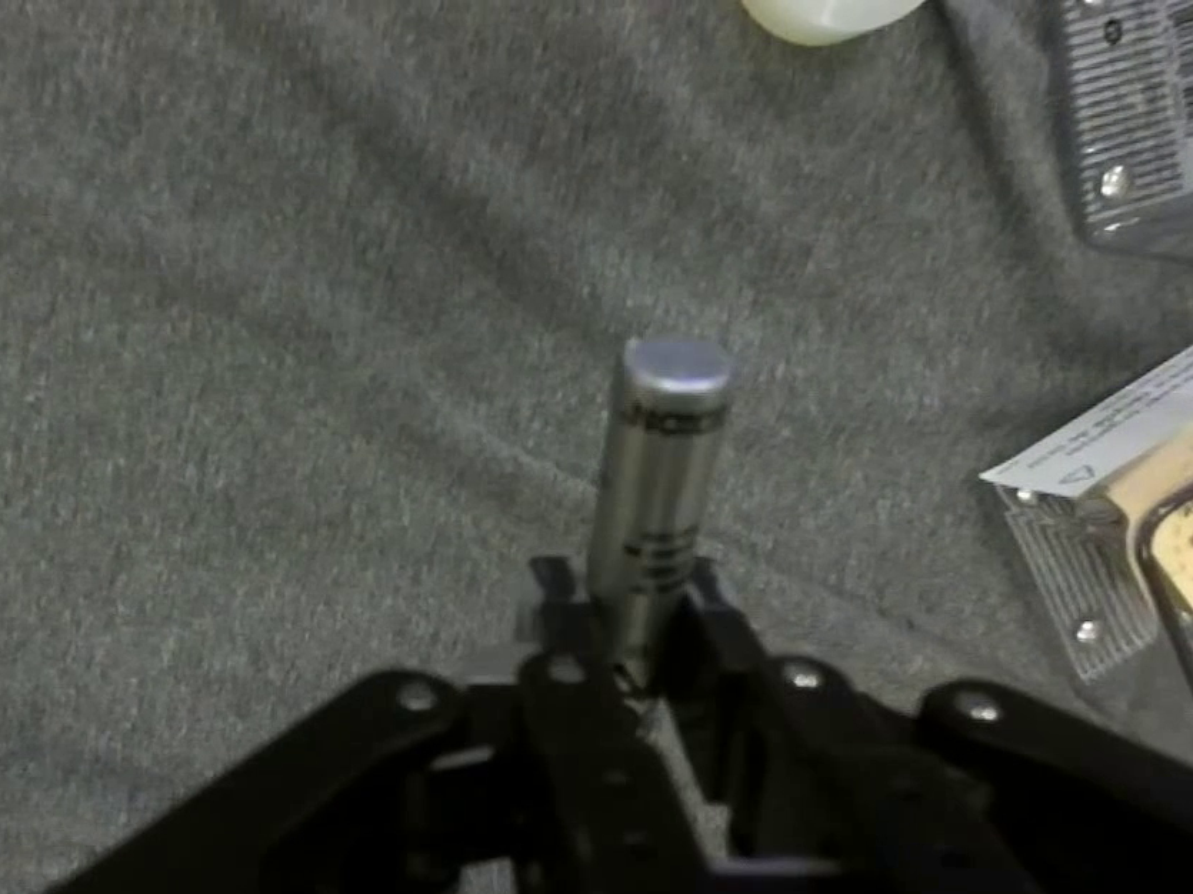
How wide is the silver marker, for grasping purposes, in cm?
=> 1.5
